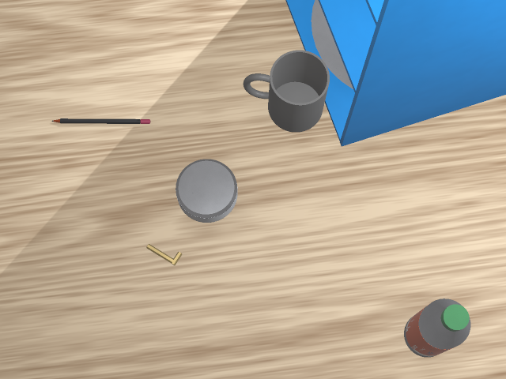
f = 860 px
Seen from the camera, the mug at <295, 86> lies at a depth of 125.2 cm.
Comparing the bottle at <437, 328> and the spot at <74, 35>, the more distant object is the spot at <74, 35>.
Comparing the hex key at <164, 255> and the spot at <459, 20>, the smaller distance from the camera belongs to the spot at <459, 20>.
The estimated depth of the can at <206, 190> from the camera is 117.5 cm.
